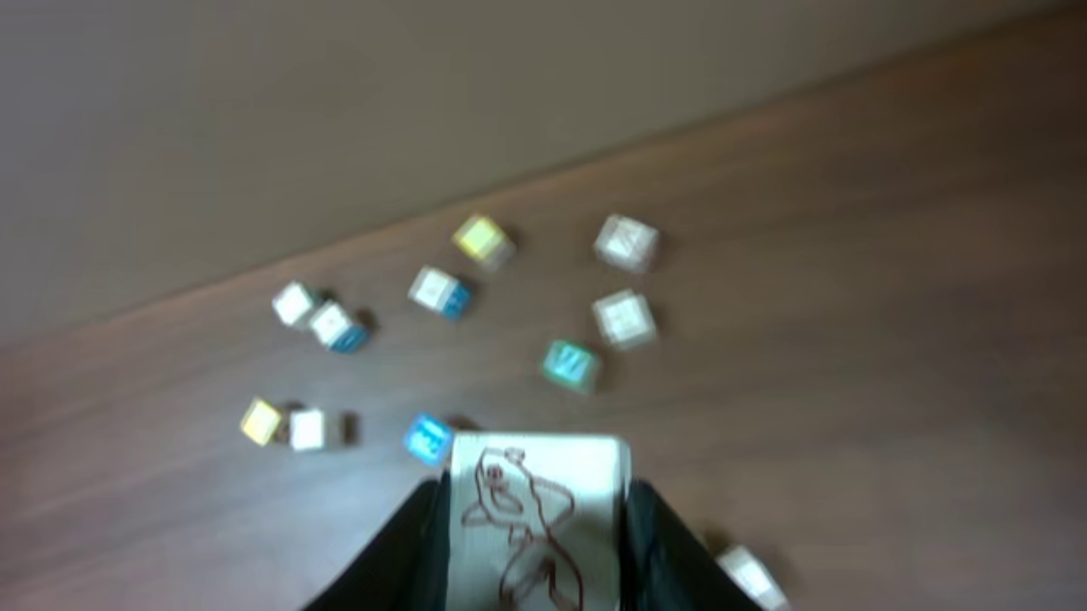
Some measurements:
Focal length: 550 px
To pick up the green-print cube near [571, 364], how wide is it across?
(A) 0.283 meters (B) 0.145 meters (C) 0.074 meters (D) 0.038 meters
D
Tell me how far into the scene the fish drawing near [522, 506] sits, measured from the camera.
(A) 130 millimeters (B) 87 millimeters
B
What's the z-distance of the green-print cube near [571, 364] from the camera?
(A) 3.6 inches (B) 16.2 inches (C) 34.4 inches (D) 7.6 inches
B
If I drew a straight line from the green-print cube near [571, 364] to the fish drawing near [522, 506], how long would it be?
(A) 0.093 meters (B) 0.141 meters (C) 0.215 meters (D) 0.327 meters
D
